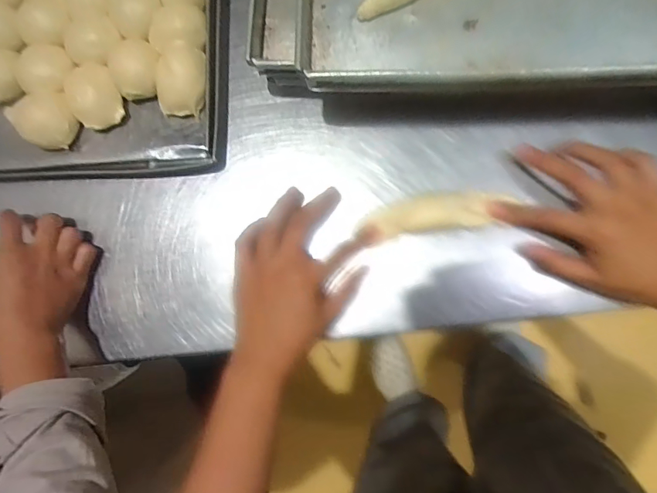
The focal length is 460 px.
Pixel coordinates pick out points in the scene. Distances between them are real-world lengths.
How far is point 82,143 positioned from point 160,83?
94mm

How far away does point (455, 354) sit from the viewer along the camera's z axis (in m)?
1.174

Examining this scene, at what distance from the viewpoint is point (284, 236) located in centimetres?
38.2

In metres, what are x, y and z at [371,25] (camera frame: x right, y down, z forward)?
(0.034, -0.174, 0.363)

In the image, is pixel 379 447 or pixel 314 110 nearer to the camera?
pixel 314 110

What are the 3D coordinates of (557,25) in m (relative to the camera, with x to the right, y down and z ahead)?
(0.174, -0.168, 0.349)

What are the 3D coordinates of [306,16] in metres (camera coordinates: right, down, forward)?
(-0.018, -0.185, 0.369)

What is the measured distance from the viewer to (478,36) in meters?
0.355

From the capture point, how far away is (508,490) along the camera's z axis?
474mm

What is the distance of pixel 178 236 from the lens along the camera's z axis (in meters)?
0.428

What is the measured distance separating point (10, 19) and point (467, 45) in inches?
16.01

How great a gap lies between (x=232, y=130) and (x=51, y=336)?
23.3cm

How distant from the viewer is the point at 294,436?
1.272m

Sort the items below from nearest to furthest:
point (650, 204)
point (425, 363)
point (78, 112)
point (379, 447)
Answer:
point (650, 204) < point (78, 112) < point (379, 447) < point (425, 363)

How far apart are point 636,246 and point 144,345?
1.370ft

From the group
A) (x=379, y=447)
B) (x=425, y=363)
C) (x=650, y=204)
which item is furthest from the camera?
(x=425, y=363)

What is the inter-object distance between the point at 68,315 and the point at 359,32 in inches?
13.28

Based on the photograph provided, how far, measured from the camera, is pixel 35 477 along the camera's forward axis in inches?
11.75

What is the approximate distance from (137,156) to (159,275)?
0.112 m

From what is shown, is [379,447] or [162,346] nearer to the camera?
[162,346]

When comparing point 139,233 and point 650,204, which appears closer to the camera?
point 650,204

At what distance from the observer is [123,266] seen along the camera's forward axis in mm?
426

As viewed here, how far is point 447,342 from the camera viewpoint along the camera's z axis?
46.87 inches
